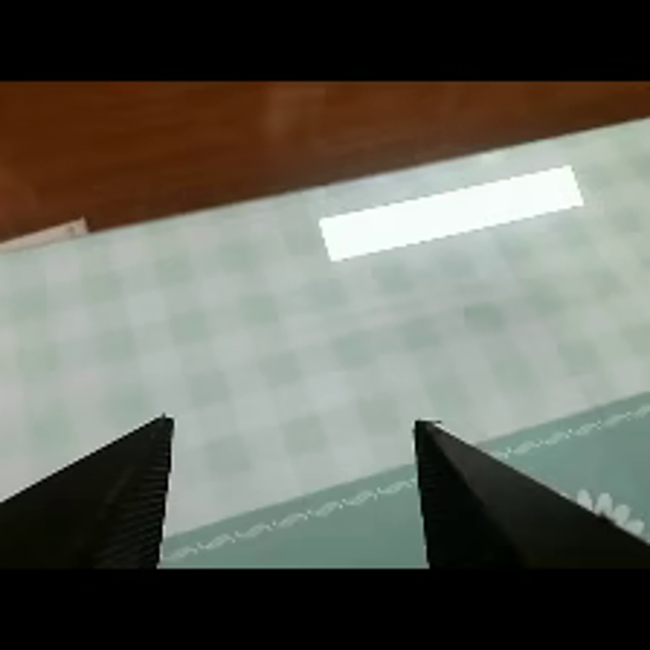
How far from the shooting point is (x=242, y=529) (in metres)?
0.629

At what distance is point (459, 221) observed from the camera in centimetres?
83.4

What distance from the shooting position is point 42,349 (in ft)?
2.337

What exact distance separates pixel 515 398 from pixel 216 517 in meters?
0.325

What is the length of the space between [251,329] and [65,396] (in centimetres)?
19.8

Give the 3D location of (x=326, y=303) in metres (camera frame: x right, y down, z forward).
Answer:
(0.026, -0.036, 0.763)

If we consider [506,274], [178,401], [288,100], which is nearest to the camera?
[178,401]

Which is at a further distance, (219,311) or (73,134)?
(73,134)

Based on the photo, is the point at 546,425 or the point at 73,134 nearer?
the point at 546,425

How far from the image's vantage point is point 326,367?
72.3cm

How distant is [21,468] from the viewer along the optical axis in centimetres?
64.4

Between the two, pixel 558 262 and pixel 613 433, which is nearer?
pixel 613 433

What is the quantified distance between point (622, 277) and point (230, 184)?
474 mm

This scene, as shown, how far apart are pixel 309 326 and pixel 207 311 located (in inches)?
4.33

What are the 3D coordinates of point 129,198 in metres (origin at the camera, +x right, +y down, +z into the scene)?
(-0.206, -0.163, 0.826)

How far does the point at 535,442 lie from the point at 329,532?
22.8 centimetres

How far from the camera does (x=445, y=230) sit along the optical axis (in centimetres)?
82.6

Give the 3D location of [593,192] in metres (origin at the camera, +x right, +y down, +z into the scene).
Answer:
(0.364, -0.180, 0.871)

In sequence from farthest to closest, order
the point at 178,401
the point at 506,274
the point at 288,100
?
the point at 288,100 → the point at 506,274 → the point at 178,401

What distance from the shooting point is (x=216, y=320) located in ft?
2.437

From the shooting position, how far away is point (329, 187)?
853 millimetres

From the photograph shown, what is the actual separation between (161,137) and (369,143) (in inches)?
10.49

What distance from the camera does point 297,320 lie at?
2.458 ft
